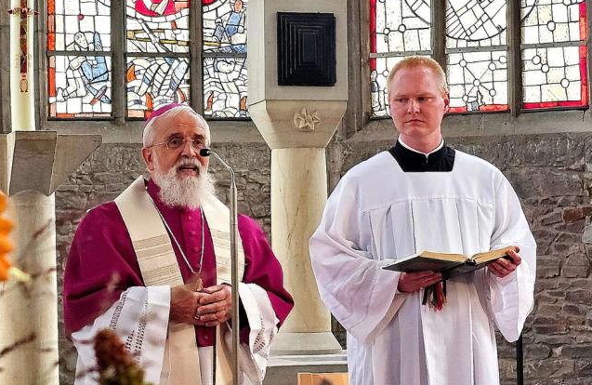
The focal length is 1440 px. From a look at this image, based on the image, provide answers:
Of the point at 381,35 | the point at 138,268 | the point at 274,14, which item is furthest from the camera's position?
the point at 381,35

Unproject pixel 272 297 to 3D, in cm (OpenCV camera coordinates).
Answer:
(-7, 31, 423)

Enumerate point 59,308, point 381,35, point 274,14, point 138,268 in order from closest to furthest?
point 138,268, point 274,14, point 59,308, point 381,35

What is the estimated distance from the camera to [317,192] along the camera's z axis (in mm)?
8657

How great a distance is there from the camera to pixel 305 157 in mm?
8634

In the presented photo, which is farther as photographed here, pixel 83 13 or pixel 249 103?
pixel 83 13

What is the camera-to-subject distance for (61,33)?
13.5 metres

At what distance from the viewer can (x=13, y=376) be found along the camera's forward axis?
5171 millimetres

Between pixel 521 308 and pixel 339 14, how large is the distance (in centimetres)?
458

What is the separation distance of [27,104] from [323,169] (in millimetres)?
3127

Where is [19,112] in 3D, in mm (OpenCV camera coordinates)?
(-1131, -327, 5838)

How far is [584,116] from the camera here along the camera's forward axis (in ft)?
43.9

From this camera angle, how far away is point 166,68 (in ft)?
44.9

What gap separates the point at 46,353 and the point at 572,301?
1282 centimetres

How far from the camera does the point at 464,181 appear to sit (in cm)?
446

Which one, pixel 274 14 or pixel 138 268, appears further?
pixel 274 14

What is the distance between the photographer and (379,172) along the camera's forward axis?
4428 millimetres

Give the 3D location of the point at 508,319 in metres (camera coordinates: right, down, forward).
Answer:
(0.63, 0.38, 4.31)

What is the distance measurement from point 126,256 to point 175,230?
0.18m

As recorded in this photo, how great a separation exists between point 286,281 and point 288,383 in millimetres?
608

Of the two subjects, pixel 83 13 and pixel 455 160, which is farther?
pixel 83 13

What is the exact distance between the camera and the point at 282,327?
8811mm

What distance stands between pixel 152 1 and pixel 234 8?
79cm
